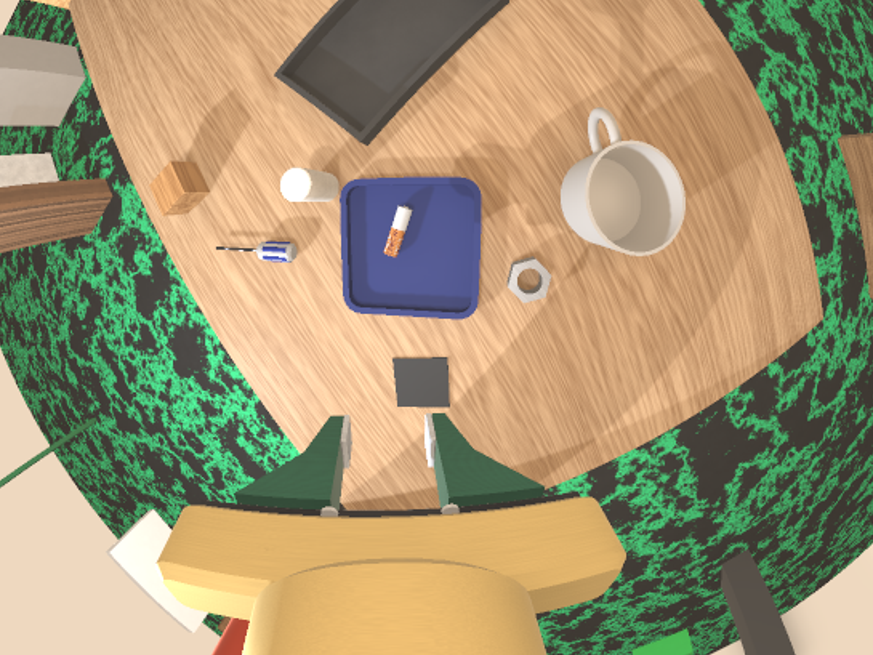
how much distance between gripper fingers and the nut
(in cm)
25.4 cm from the fingertips.
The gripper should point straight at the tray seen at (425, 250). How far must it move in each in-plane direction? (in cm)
Move 4.1 cm right and 3.0 cm up.
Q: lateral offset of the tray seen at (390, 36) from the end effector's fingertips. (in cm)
I'd say 0.6 cm right.
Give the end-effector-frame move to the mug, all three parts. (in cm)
Move the gripper 23.4 cm right, 10.6 cm up and 19.9 cm forward.
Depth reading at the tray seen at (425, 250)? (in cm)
It's roughly 36.7 cm from the lens.
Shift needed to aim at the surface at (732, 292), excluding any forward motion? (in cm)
It needs 39.1 cm right and 2.3 cm up.
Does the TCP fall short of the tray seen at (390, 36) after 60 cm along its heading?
No
